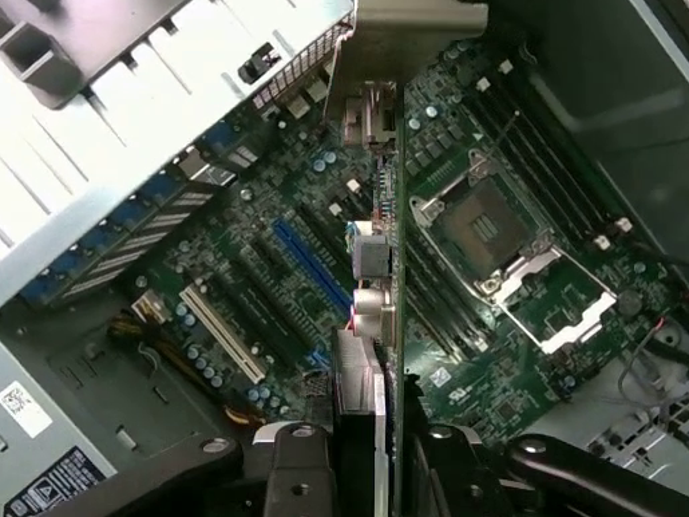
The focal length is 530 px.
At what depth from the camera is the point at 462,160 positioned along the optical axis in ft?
1.27

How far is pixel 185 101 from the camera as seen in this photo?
0.23m

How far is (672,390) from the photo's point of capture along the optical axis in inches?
16.78

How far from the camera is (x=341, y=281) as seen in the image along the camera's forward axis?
15.32 inches

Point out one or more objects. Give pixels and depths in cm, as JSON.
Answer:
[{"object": "motherboard", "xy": [238, 247], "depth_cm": 38.5}, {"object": "gpu", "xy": [373, 260], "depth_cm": 13.9}]

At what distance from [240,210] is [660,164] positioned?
0.28m

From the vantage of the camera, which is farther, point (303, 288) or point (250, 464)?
point (303, 288)

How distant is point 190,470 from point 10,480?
0.699 feet

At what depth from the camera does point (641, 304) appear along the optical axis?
1.316ft

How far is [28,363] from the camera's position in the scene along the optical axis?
24.6 centimetres

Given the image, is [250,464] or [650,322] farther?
[650,322]

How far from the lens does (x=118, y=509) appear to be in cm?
8.1

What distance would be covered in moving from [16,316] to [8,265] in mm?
42

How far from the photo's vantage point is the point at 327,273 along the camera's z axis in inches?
15.26

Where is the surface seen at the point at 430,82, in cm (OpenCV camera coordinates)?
(6.2, -12.8, 38.1)

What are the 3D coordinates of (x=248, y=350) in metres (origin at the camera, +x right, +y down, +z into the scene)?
(-0.071, 0.067, 0.388)

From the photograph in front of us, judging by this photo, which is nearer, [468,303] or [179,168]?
[179,168]

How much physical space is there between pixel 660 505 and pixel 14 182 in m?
0.44
